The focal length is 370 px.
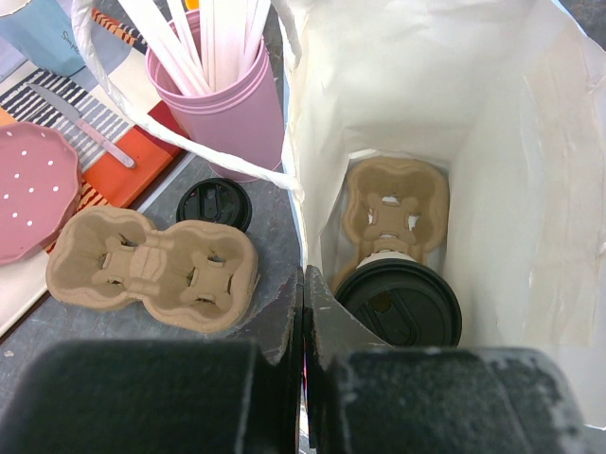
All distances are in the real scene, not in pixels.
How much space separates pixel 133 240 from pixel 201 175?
0.112m

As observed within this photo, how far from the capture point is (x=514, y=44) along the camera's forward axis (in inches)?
8.50

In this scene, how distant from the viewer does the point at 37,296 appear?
41.7 centimetres

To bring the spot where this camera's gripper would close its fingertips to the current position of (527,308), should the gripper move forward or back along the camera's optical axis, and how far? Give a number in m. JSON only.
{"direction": "forward", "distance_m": 0.026}

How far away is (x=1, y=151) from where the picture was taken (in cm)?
48.3

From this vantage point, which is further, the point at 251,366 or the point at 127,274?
the point at 127,274

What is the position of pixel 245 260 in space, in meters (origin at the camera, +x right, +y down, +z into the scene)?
(-0.062, 0.031, 0.363)

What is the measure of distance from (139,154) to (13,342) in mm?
256

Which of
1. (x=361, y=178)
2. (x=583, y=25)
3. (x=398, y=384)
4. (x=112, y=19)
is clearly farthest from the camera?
(x=112, y=19)

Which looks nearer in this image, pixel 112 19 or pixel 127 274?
pixel 127 274

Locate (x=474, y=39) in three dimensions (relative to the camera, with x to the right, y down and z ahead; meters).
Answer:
(0.105, -0.119, 0.231)

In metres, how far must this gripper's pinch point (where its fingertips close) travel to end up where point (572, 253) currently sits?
0.112

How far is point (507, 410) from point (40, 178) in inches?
22.34

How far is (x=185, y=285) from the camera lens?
0.394 m

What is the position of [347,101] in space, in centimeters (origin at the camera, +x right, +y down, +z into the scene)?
(3.2, -10.2, 29.8)

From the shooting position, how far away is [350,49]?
0.250 metres

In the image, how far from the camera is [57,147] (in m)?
0.478

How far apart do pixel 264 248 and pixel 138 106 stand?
0.274 m

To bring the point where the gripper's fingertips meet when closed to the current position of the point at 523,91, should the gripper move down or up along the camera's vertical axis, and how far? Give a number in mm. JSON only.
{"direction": "up", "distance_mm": 99}

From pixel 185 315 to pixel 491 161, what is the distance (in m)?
0.289

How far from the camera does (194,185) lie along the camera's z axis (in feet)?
1.447

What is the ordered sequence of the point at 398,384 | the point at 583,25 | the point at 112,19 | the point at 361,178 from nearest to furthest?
the point at 398,384 → the point at 361,178 → the point at 583,25 → the point at 112,19

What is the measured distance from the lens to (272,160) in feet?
1.441

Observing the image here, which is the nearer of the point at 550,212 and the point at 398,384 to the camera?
the point at 398,384

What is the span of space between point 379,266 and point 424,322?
0.046 metres

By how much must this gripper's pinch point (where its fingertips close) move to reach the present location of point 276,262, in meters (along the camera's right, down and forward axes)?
(-0.035, 0.019, 0.265)

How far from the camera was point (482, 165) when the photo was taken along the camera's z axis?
0.273m
